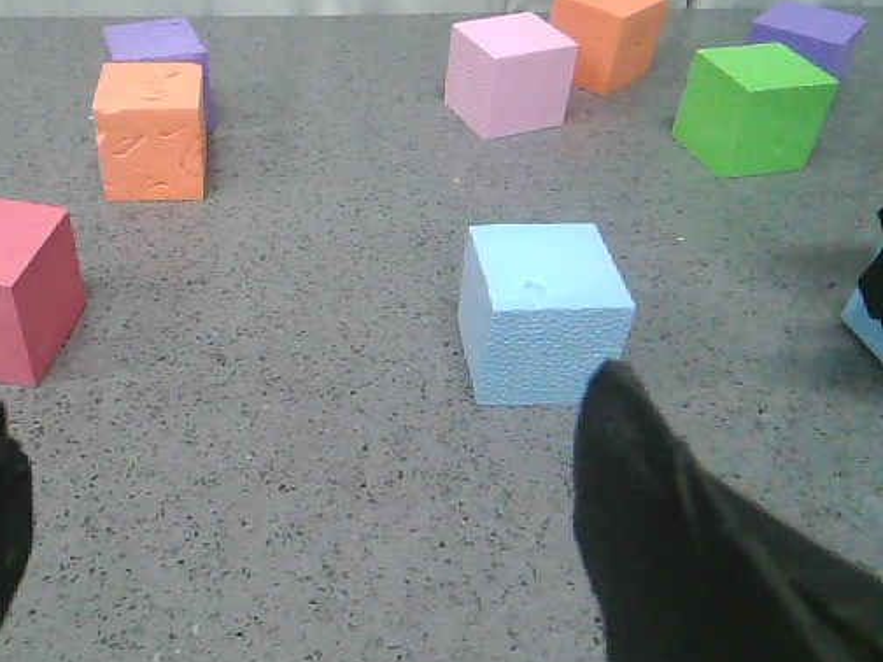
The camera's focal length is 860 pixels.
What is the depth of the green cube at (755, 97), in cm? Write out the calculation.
Physical size ≈ 9.3 cm
Edges: (724, 176), (777, 44)
Size in the image = sqrt((777 - 724)^2 + (176 - 44)^2) = 142 px
Depth = focal length * physical size / size in the image = 860 * 9.3 / 142 = 56.3 cm
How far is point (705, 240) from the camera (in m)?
0.495
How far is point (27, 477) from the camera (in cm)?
9.9
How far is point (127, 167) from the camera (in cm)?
50.3
